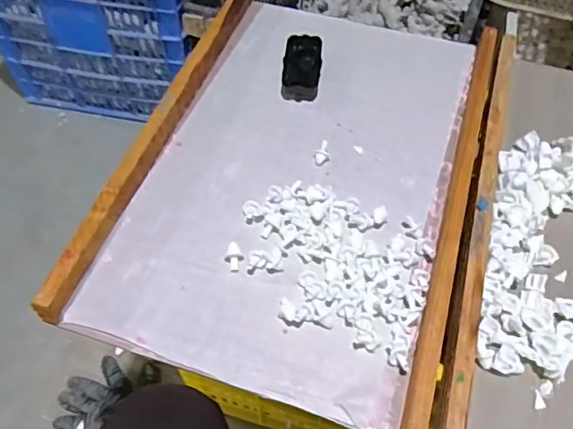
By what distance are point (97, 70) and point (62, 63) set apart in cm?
8.1

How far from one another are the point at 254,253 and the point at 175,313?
0.349 ft

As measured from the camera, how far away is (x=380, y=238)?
0.63 metres

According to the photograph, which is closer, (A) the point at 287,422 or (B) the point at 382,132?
(B) the point at 382,132

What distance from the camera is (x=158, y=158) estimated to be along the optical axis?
0.70 meters

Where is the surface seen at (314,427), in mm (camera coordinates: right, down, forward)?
(45, 338, 869)

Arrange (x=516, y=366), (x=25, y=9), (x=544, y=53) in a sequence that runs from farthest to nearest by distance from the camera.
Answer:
1. (x=544, y=53)
2. (x=25, y=9)
3. (x=516, y=366)

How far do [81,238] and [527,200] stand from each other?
20.06 inches

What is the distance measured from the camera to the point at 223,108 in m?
0.74

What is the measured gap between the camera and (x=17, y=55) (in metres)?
1.20

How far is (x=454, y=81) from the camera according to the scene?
772mm

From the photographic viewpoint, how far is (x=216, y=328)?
1.892ft

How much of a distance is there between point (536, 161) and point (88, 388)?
30.64 inches

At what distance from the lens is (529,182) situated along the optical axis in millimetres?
658

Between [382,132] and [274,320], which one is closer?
[274,320]

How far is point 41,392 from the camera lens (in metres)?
0.93

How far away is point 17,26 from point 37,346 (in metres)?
0.65

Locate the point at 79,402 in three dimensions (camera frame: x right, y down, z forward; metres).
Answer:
(-0.345, 0.313, 0.920)

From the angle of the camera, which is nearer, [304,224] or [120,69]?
[304,224]

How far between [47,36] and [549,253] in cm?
104.8

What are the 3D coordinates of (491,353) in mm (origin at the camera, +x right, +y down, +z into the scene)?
(205, 139, 548)

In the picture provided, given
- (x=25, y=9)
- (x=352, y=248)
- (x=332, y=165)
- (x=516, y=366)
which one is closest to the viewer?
(x=516, y=366)

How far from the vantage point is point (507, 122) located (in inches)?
29.82
